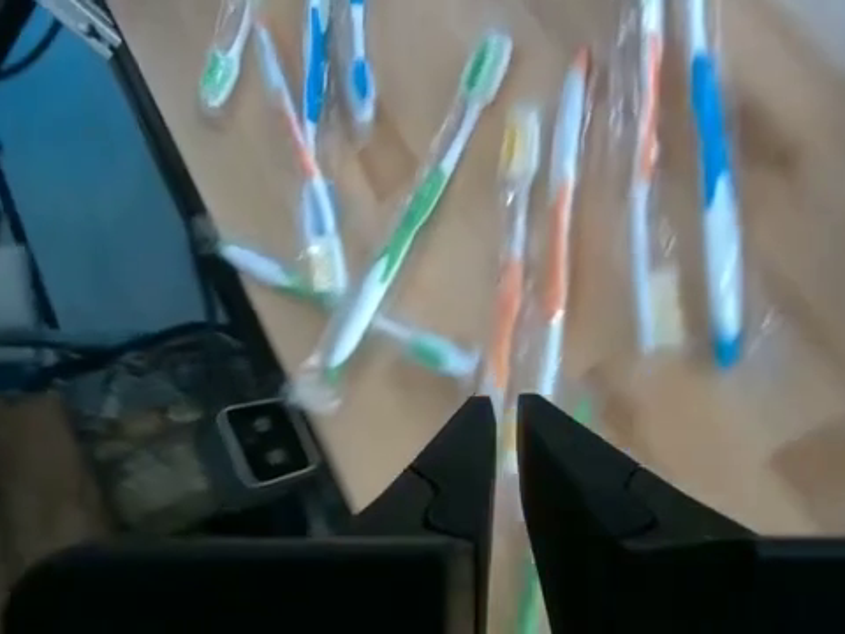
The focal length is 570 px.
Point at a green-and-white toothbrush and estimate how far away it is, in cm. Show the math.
Location: (484, 73)
Edge pixels: (307, 407), (500, 32)
Size in pixels = √((500 − 307)² + (407 − 32)²) = 422 px
Real size ≈ 20.9 cm
Distance = focal length × real size / size in pixels = 570 × 20.9 / 422 = 28.2 cm
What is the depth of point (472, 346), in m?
0.265
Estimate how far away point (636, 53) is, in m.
0.234
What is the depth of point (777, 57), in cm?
21.1
